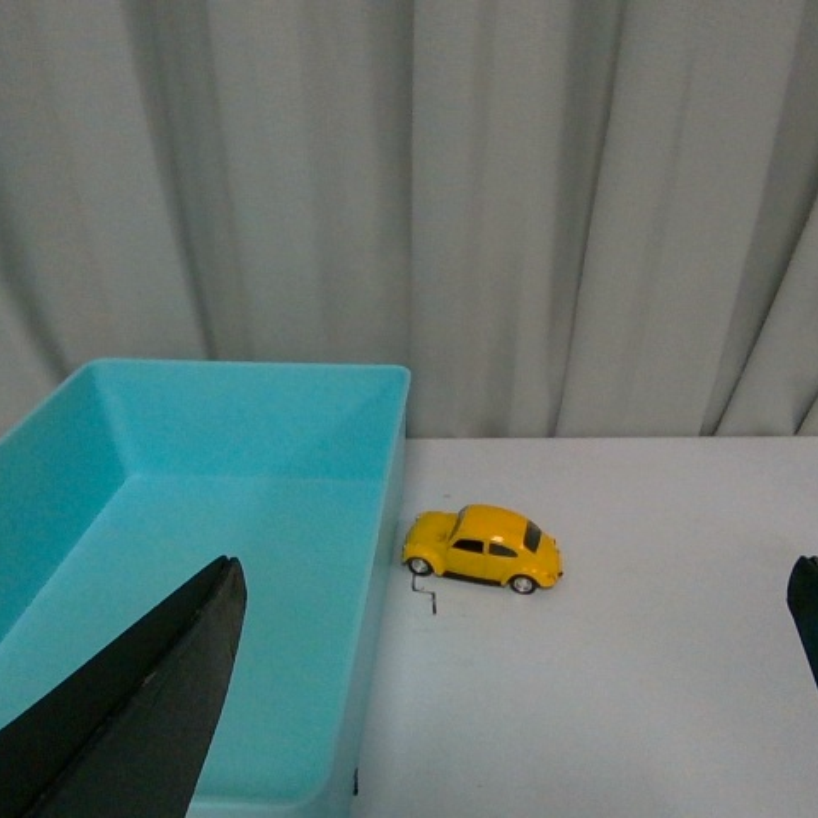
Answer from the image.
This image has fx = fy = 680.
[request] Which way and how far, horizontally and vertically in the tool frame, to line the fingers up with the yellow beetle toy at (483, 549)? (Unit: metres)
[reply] 0.015 m right; 0.219 m down.
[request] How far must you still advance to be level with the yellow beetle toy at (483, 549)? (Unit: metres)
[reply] 0.256 m.
